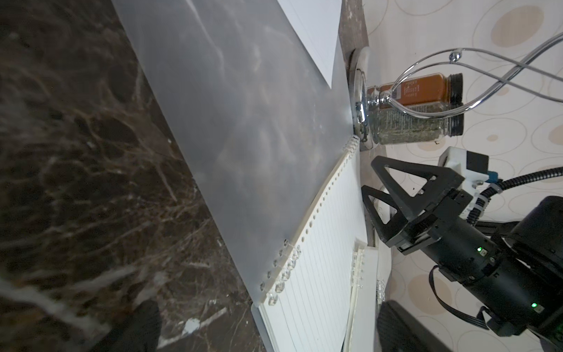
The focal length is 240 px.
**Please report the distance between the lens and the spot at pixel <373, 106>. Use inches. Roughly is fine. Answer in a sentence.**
The estimated depth of the spot at pixel <373, 106> from the camera is 15 in.

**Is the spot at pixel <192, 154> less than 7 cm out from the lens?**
No

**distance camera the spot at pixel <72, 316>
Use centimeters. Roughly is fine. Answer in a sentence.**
The camera is separated from the spot at pixel <72, 316> by 7 cm.

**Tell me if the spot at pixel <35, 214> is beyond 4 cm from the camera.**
Yes

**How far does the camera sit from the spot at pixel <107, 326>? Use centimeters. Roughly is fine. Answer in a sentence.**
The distance between the lens and the spot at pixel <107, 326> is 8 cm.

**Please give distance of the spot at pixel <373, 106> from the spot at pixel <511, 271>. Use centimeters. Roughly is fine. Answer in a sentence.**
The Euclidean distance from the spot at pixel <373, 106> to the spot at pixel <511, 271> measures 24 cm.

